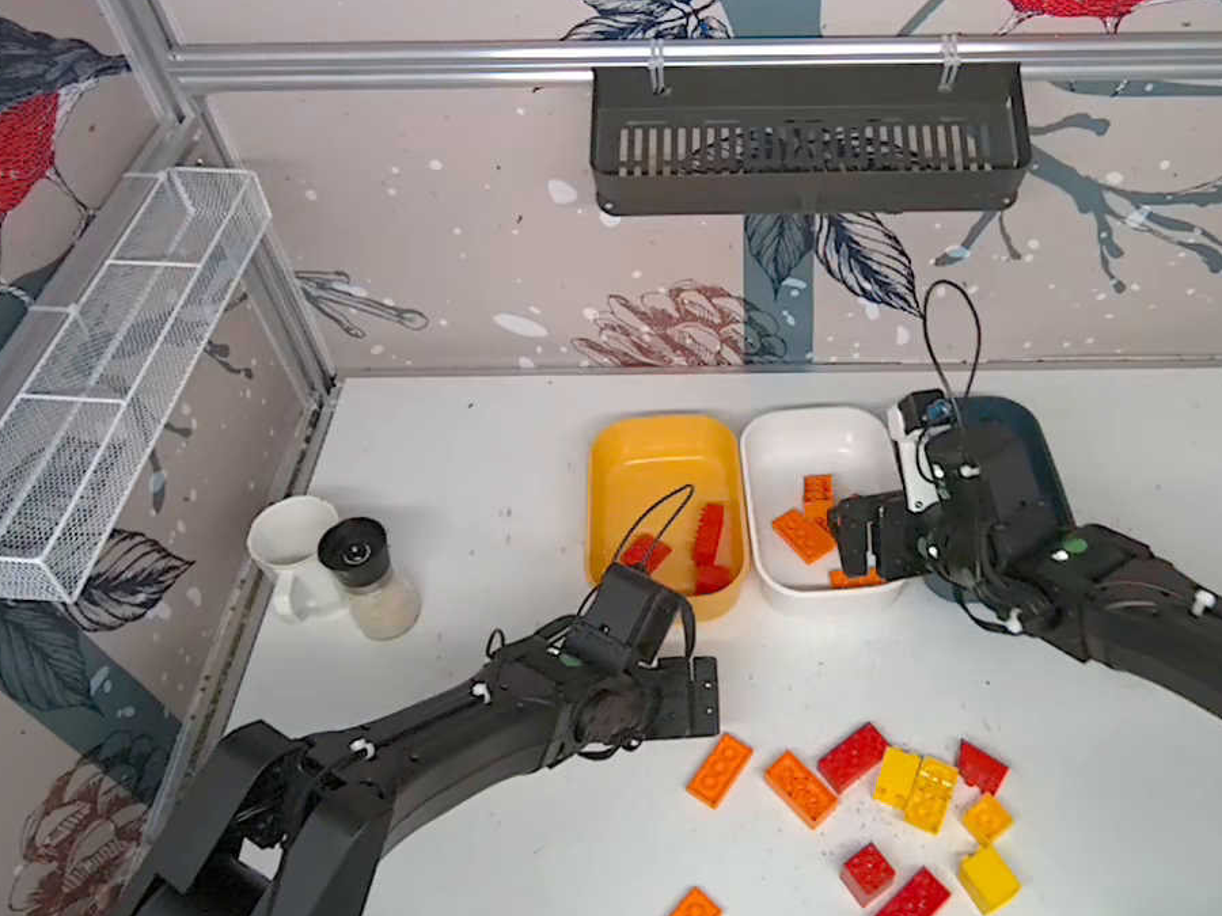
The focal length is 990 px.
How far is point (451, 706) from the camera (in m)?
0.573
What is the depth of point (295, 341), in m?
1.204
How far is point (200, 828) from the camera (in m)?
0.458
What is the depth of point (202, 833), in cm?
45.7
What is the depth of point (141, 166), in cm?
91.3
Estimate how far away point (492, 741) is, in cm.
56.7
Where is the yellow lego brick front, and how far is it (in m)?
(989, 881), 0.827 m
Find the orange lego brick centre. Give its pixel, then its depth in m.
(789, 776), 0.898 m
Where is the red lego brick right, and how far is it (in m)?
(982, 771), 0.882 m
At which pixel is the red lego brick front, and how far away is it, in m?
(907, 915), 0.816 m
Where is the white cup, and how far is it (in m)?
(285, 538), 0.958 m
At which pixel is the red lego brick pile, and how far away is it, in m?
(843, 764), 0.892 m
